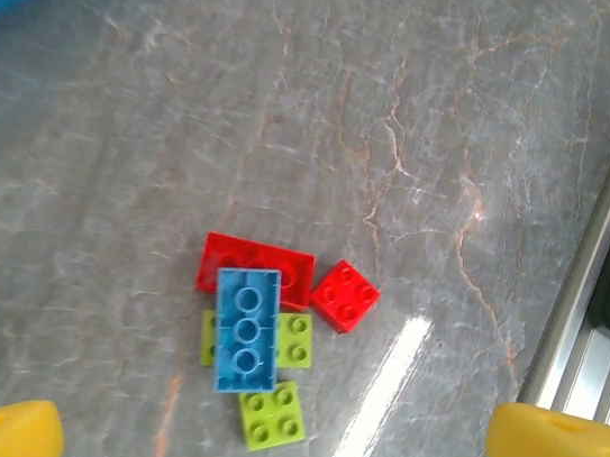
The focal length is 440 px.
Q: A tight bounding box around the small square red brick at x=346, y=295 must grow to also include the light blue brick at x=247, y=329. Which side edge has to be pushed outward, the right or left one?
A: left
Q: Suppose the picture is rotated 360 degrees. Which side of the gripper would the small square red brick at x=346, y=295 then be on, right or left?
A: right
